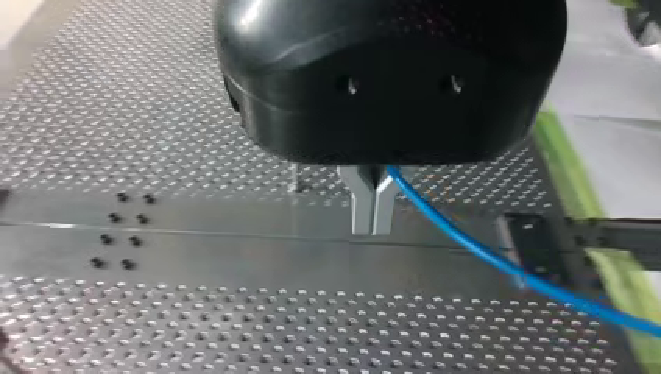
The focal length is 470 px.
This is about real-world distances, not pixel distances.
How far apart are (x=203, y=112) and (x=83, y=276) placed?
27.8 centimetres

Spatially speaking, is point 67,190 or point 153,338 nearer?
point 153,338

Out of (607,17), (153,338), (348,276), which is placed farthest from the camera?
(607,17)

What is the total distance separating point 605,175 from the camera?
2.093ft

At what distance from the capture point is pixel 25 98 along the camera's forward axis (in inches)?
25.44

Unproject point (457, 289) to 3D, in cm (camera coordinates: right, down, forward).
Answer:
(12.8, 9.2, 50.0)

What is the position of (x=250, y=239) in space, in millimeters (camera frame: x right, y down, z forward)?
(-95, 41, 522)

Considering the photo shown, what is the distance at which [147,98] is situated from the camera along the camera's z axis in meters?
0.67

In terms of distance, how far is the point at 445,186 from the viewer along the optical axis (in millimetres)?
600

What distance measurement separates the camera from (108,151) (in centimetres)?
59.4

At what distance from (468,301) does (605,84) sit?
1.712ft

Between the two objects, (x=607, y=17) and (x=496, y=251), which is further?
(x=607, y=17)

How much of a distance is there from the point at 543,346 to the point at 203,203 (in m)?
0.39

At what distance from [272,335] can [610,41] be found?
84.3 centimetres

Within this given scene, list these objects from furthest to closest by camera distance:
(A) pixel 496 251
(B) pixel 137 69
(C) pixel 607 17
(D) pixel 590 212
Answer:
(C) pixel 607 17 > (B) pixel 137 69 > (D) pixel 590 212 > (A) pixel 496 251

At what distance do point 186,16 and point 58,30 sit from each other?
0.662 feet

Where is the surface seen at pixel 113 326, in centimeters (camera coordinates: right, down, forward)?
(-20.8, 11.7, 44.4)

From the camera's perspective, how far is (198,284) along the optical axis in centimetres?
48.0

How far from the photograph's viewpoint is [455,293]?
49.6 cm

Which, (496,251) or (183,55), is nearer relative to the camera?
(496,251)

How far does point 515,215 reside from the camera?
570mm

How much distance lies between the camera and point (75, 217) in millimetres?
524

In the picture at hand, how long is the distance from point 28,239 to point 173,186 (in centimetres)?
15.7
